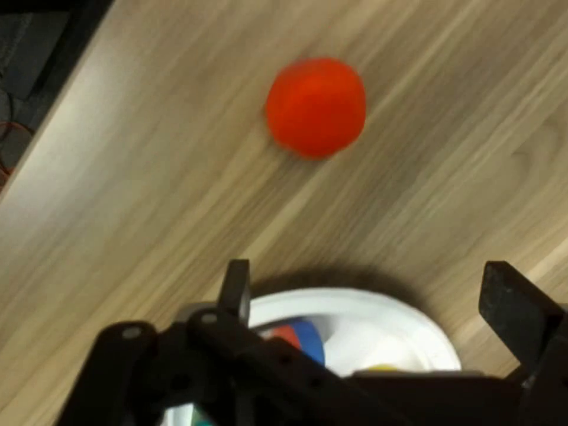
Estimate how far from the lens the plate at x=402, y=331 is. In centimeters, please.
26.8

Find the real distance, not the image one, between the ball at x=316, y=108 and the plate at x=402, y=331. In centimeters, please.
15.9

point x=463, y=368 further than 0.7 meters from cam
No.

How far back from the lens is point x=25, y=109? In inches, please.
48.3

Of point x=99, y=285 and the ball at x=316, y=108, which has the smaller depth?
ball at x=316, y=108

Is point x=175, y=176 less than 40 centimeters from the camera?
Yes.

